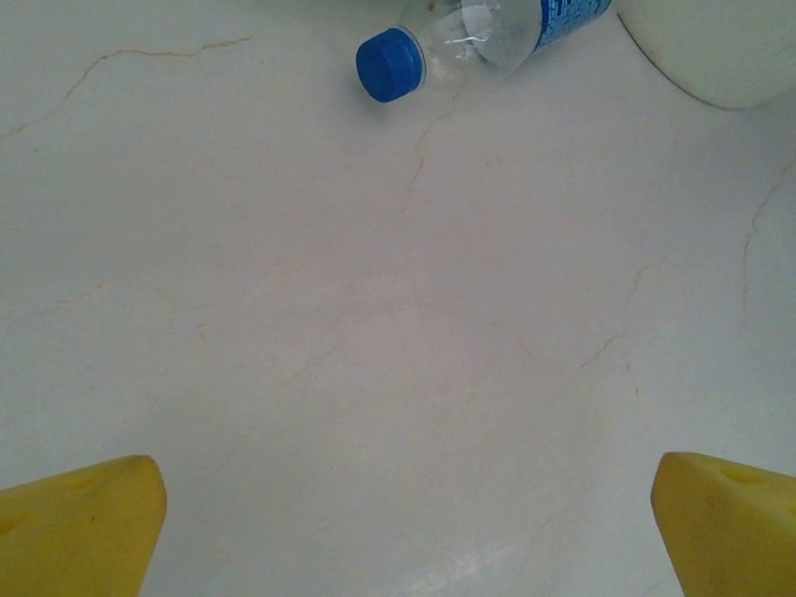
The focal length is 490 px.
How much approach distance remains between the fingertips and the blue-capped bottle at pixel (x=485, y=37)? Reply in plain English. -> About 0.23 m along the axis.
Which way to the blue-capped bottle at pixel (x=485, y=37) from the tool tip, left or right? Reply in plain English. -> That's right.
in my own camera frame should I move up or down so I'm pointing straight at the blue-capped bottle at pixel (x=485, y=37)
Reply in plain English. -> Up, in the camera frame.
